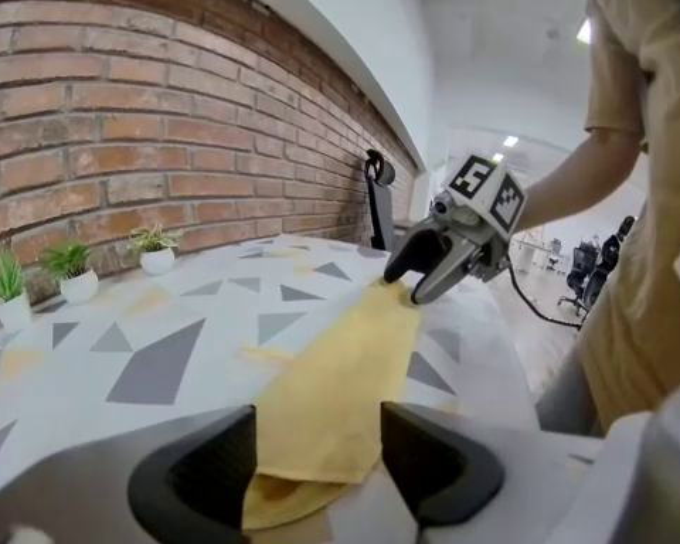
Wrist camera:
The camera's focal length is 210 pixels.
Question: How far is the surface at (384, 119) from where the picture was taken, in m?
Answer: 1.302 meters.

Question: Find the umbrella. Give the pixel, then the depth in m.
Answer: Not in view.

